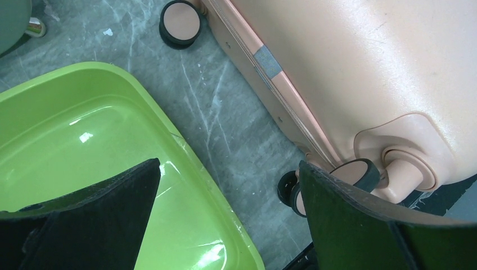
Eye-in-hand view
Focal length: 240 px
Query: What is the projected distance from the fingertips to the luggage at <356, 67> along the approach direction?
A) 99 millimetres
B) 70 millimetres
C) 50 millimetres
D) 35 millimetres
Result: B) 70 millimetres
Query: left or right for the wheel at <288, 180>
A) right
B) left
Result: A) right
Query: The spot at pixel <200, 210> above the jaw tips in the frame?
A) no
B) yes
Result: A) no
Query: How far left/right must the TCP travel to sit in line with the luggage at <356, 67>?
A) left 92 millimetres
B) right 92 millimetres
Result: B) right 92 millimetres
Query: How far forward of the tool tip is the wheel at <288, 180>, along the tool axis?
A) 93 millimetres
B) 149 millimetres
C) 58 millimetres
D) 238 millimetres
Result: A) 93 millimetres
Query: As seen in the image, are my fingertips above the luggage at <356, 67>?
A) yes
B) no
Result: B) no
